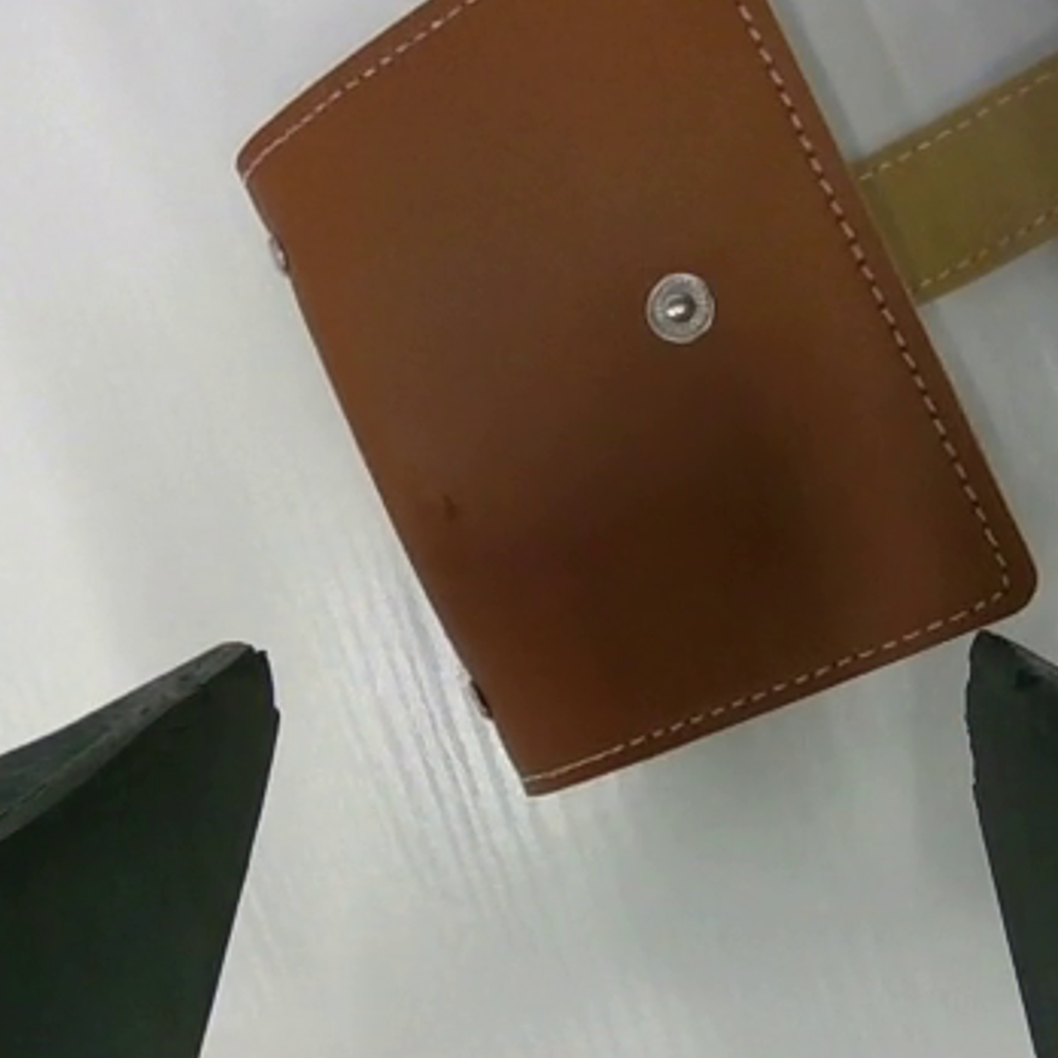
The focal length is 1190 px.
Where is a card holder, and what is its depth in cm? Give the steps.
Pixel: (655, 411)
Edges: (367, 454), (864, 219)
Apparent span = sqrt((864 - 367)**2 + (454 - 219)**2) = 550 px
Real span ~ 7.6 cm
Depth = focal length * real span / apparent span = 1190 * 7.6 / 550 = 16.4 cm
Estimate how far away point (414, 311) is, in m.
0.165
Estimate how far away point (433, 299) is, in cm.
16.4
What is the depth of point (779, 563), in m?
0.154
